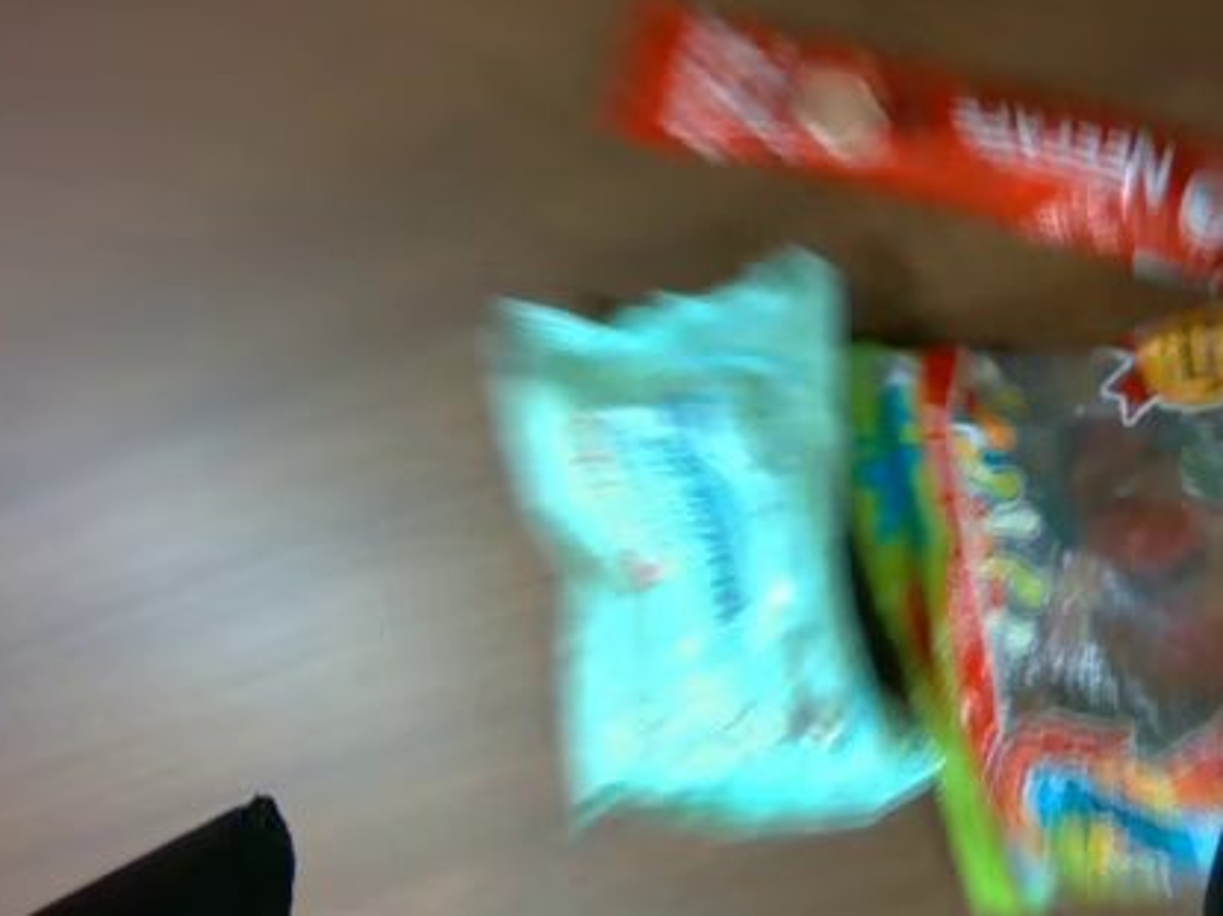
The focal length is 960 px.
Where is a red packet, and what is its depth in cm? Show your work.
Position in the image: (1147, 195)
Opposite edges: (950, 204), (980, 87)
Size in the image = √((980 − 950)² + (204 − 87)²) = 121 px
True size ≈ 2.9 cm
Distance = focal length × true size ÷ size in the image = 960 × 2.9 ÷ 121 = 23.0 cm
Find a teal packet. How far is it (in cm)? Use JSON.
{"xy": [670, 407], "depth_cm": 21.6}
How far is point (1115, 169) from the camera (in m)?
0.225
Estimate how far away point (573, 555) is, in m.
0.240
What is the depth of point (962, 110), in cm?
23.1
